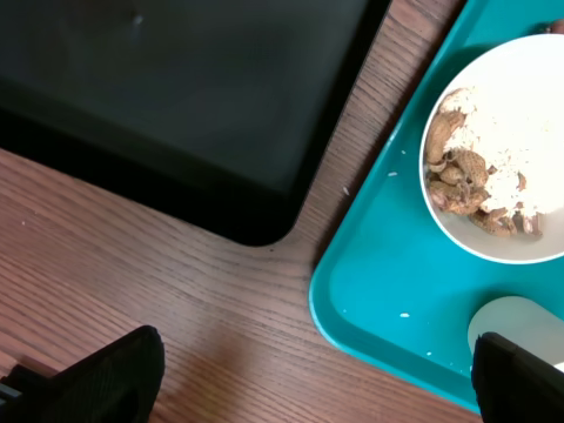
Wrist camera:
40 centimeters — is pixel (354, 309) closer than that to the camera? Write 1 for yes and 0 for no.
1
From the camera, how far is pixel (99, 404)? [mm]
73 millimeters.
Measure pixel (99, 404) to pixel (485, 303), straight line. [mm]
260 millimeters.
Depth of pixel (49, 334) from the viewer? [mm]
305 millimeters.
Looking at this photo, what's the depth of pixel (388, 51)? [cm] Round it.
23 centimeters.
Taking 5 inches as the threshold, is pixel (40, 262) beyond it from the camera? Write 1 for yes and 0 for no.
1
